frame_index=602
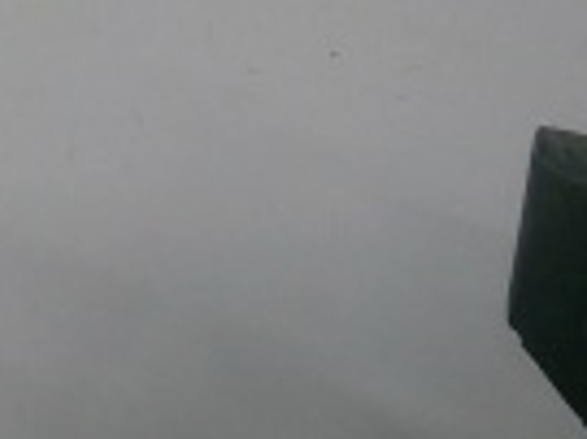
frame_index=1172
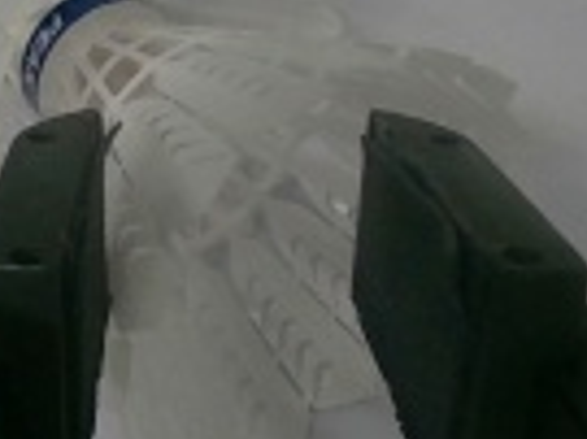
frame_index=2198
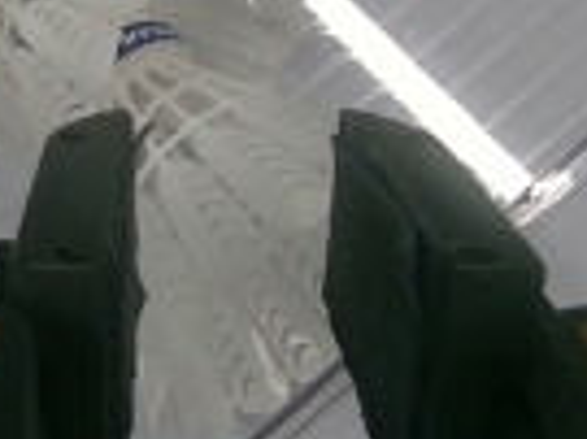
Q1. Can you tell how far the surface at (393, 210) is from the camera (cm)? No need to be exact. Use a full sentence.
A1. From where the picture was taken, the surface at (393, 210) is about 9 cm away.

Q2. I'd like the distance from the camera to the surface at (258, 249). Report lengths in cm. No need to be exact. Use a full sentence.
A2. From the viewpoint of this photo, the surface at (258, 249) is 12 cm away.

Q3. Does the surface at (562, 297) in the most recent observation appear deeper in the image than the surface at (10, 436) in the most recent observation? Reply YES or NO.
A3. YES

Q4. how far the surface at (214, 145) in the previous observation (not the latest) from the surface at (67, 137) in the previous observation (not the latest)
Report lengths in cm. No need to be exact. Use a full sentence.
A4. The distance from the surface at (214, 145) in the previous observation (not the latest) to the surface at (67, 137) in the previous observation (not the latest) is 2 cm.

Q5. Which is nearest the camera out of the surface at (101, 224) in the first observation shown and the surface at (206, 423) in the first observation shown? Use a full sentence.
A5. Of the surface at (101, 224) in the first observation shown and the surface at (206, 423) in the first observation shown, nearest the camera position is the surface at (206, 423) in the first observation shown.

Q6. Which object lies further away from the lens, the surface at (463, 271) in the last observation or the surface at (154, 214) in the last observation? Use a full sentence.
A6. For the surface at (463, 271) in the last observation versus the surface at (154, 214) in the last observation, the deeper object is the surface at (154, 214) in the last observation.

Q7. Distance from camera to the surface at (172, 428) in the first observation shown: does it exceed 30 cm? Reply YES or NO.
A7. NO

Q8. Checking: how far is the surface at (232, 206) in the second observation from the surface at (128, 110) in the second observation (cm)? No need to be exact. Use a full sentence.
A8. In the real scene, the surface at (232, 206) in the second observation and the surface at (128, 110) in the second observation are separated by 2 cm, point to point.

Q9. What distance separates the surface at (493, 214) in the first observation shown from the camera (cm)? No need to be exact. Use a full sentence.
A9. Looking through the camera, the surface at (493, 214) in the first observation shown is about 14 cm away.

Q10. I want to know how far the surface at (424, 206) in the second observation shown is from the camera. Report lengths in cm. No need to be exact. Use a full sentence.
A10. From the lens, the surface at (424, 206) in the second observation shown is about 9 cm away.

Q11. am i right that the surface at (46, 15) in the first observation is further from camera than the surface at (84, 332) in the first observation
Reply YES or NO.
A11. YES

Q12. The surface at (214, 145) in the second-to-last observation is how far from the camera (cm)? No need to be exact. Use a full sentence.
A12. From the lens, the surface at (214, 145) in the second-to-last observation is about 12 cm away.

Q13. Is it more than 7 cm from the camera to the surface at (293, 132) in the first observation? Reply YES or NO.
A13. YES

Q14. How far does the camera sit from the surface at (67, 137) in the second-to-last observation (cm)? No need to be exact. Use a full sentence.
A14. Looking through the camera, the surface at (67, 137) in the second-to-last observation is about 10 cm away.

